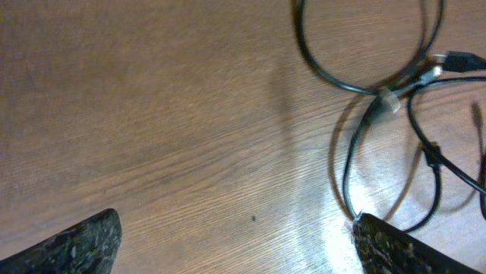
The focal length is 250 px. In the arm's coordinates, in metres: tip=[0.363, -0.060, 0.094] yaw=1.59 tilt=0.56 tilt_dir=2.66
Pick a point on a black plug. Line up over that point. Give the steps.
Black plug: pixel (461, 62)
Where the gripper would land: (203, 182)
Offset right in the picture ≈ 0.296 m
Offset up in the picture ≈ 0.131 m
Picture right, in the arm's axes = (cos(yaw), sin(yaw)) = (cos(1.59), sin(1.59)) = (-0.019, 1.000)
Picture up, in the arm's axes = (-sin(yaw), cos(yaw)) = (-1.000, -0.019)
Move = offset right * picture right + offset up * picture up = 0.296 * (-0.019, 1.000) + 0.131 * (-1.000, -0.019) = (-0.137, 0.294) m
Goal = tip + move = (0.363, -0.060) + (-0.137, 0.294) = (0.226, 0.234) m
Distance to move = sqrt((-0.137)^2 + 0.294^2) = 0.324 m
Already lined up (within 0.02 m)? 0.324 >= 0.02, so no
